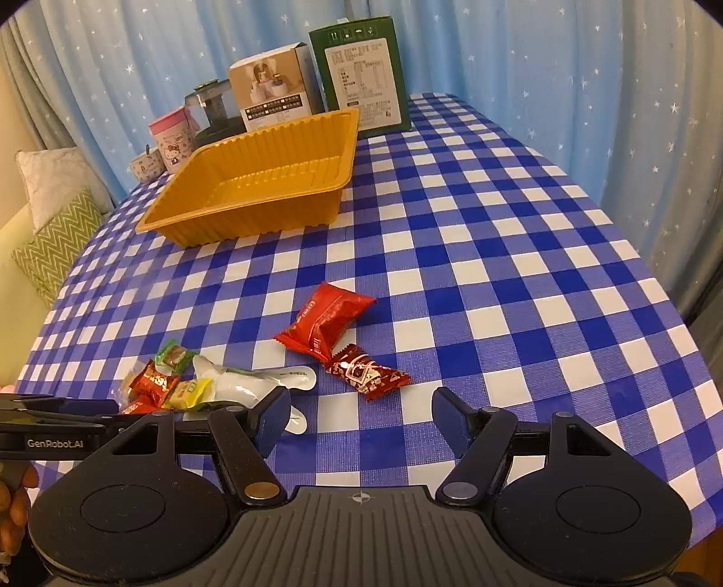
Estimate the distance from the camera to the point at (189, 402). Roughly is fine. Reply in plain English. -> The camera is 22 cm from the point at (189, 402).
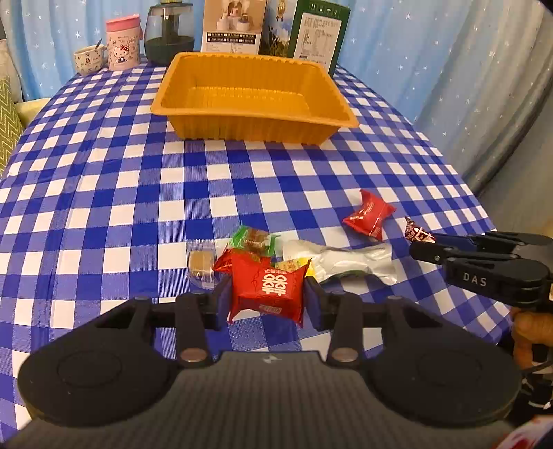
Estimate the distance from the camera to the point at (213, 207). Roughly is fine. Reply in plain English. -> The camera is 27 cm from the point at (213, 207).
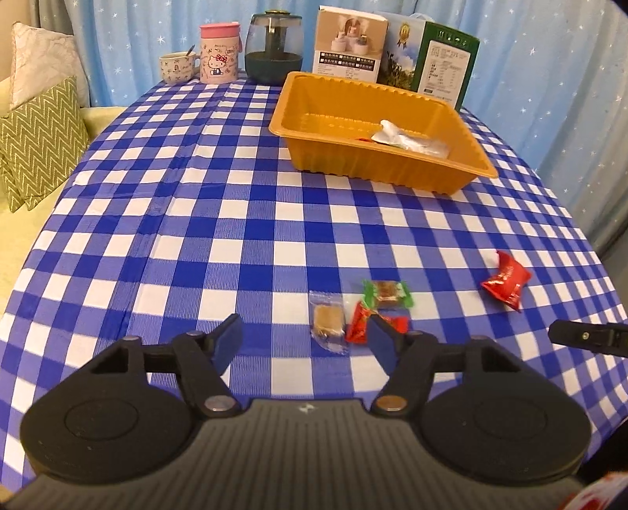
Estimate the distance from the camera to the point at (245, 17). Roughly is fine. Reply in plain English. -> The camera is 65 cm from the point at (245, 17).
